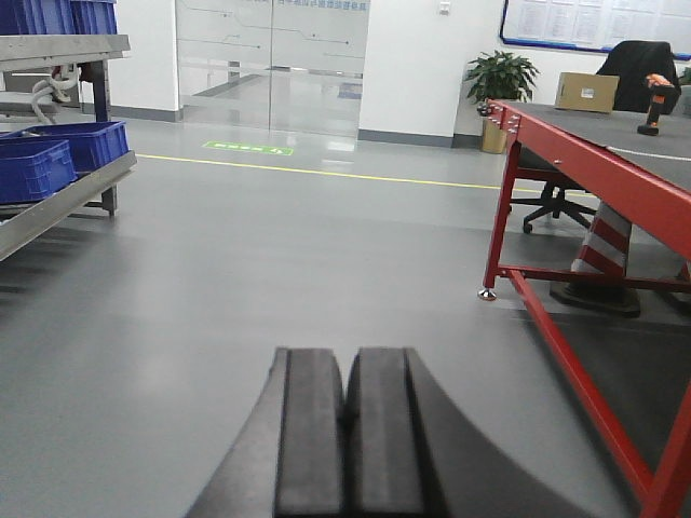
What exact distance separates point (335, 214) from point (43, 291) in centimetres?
162.2

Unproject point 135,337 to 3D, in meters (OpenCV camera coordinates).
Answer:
(-0.710, 0.323, 1.800)

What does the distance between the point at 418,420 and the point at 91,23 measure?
257.7cm

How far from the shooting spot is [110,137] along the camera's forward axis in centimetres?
246.1

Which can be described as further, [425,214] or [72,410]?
[425,214]

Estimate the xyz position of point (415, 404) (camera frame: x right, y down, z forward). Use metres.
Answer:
(0.012, 0.029, 0.096)

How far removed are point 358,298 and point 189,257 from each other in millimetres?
824

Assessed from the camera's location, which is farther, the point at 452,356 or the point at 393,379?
the point at 452,356

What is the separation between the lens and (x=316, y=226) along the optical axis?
9.751 feet

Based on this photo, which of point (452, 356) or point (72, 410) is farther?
point (452, 356)

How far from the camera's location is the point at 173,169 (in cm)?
386.4

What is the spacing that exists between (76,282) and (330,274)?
3.411 feet

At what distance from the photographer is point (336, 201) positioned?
344.5cm

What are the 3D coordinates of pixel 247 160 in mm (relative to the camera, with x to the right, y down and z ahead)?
(-796, -658, 4298)

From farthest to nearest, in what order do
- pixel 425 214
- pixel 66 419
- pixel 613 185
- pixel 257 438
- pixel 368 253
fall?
pixel 425 214, pixel 368 253, pixel 66 419, pixel 613 185, pixel 257 438

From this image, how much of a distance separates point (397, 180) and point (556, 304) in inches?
80.59

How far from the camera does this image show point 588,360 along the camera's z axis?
1727 millimetres

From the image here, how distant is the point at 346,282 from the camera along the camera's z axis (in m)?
2.33

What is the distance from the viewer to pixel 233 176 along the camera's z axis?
3819mm

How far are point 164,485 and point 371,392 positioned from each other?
1.33 m

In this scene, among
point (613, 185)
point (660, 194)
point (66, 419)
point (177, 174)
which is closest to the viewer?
point (660, 194)

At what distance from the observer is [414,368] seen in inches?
4.08

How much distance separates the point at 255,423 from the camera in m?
0.09
